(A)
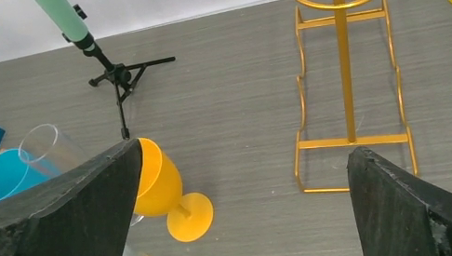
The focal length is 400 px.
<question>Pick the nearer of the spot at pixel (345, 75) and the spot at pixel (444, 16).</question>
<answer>The spot at pixel (345, 75)</answer>
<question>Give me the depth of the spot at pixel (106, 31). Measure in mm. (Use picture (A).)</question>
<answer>937 mm</answer>
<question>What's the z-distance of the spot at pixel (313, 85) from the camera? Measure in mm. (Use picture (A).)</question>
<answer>656 mm</answer>
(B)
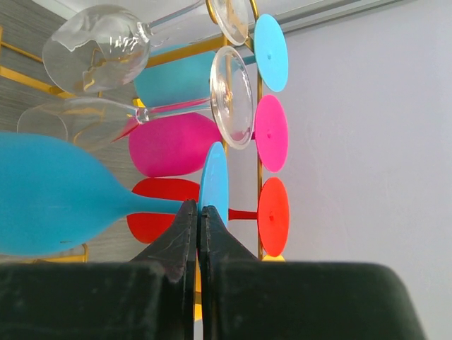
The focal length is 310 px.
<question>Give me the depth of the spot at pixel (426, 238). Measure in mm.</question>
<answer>441 mm</answer>
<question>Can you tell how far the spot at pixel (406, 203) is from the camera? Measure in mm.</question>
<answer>455 mm</answer>
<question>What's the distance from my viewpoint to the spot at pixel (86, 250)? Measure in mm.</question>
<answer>472 mm</answer>
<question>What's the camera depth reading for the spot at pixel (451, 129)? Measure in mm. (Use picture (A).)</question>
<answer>539 mm</answer>
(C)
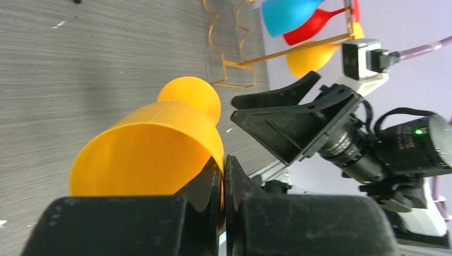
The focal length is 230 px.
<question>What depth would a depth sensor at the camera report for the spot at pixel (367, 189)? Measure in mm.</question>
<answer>315 mm</answer>
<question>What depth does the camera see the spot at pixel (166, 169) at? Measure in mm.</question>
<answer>165 mm</answer>
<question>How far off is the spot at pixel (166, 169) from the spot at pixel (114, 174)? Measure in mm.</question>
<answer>35 mm</answer>
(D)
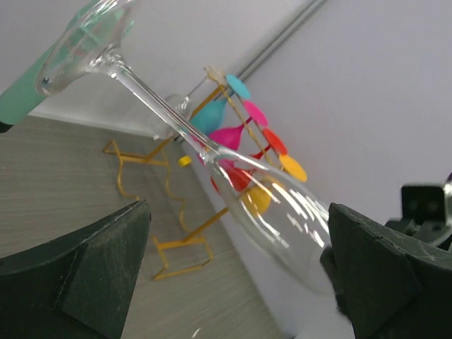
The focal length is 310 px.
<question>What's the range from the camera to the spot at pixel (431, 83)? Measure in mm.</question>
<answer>686 mm</answer>
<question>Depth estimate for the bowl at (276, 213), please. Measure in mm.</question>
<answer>190 mm</answer>
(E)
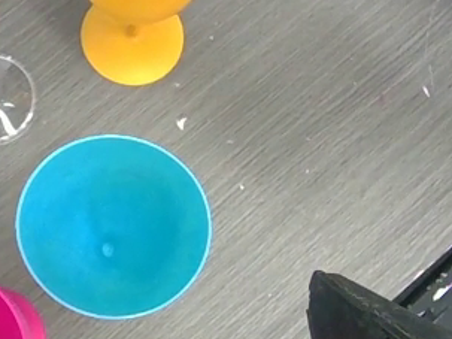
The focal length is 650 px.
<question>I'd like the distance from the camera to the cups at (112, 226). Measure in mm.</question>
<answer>374 mm</answer>
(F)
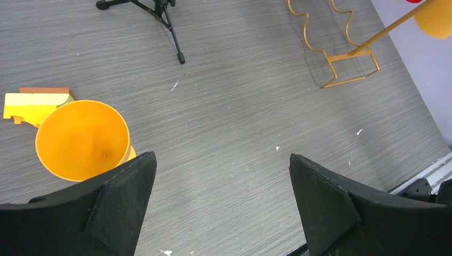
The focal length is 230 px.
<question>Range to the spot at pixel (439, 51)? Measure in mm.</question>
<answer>622 mm</answer>
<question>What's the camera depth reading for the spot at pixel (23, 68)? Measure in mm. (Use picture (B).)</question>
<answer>409 mm</answer>
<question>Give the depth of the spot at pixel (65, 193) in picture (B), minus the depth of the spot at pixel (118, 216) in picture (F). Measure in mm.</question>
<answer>59 mm</answer>
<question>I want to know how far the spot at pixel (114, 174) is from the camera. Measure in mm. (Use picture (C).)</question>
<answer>141 mm</answer>
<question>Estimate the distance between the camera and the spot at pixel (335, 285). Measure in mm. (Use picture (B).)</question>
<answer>33 mm</answer>
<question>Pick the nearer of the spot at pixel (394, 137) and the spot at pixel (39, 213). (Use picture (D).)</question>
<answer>The spot at pixel (39, 213)</answer>
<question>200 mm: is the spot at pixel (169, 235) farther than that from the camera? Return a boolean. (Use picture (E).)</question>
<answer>True</answer>
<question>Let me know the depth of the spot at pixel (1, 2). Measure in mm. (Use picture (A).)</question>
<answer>884 mm</answer>
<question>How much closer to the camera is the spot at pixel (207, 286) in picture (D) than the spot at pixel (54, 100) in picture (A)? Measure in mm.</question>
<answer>136 mm</answer>
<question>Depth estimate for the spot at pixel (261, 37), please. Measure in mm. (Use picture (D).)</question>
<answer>870 mm</answer>
